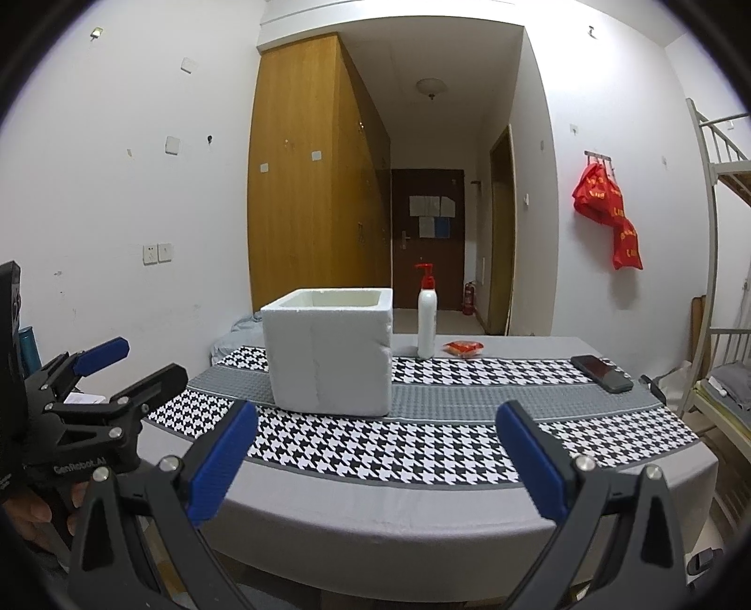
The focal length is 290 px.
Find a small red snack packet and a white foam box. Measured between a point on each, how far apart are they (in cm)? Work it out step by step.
Small red snack packet: pixel (457, 348), depth ~ 61.5 cm
White foam box: pixel (327, 339), depth ~ 37.4 cm
Gap across the image ~ 24.7 cm
Depth gap = 61.5 - 37.4 = 24.1 cm
Straight-line distance = sqrt(gap across the image**2 + depth gap**2) = sqrt(24.7**2 + 24.1**2) = 34.5 cm
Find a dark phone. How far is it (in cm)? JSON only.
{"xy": [614, 382], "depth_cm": 40.7}
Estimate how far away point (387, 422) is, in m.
0.390
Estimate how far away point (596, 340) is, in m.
1.345
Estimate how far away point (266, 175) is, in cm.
156.1
